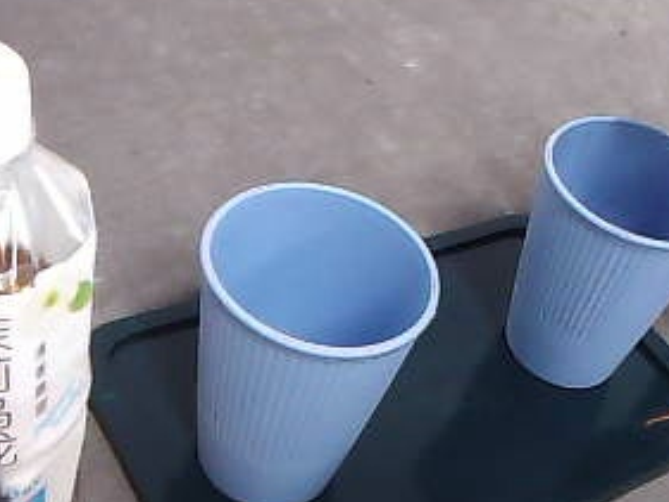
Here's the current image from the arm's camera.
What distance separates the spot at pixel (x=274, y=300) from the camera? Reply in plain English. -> The estimated depth of the spot at pixel (x=274, y=300) from the camera is 0.424 m.
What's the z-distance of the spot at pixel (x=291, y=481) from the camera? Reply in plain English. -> The scene depth at the spot at pixel (x=291, y=481) is 0.409 m.
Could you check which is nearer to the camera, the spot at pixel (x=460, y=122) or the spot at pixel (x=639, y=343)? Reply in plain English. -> Of the spot at pixel (x=639, y=343) and the spot at pixel (x=460, y=122), the one nearer the lens is the spot at pixel (x=639, y=343).
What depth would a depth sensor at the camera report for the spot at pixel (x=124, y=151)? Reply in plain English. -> The spot at pixel (x=124, y=151) appears at a camera distance of 0.572 m.
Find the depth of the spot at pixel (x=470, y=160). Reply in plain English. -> In this image, the depth of the spot at pixel (x=470, y=160) is roughly 0.629 m.
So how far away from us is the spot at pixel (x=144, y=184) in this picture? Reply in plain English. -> Measured from the camera, the spot at pixel (x=144, y=184) is 0.557 m away.
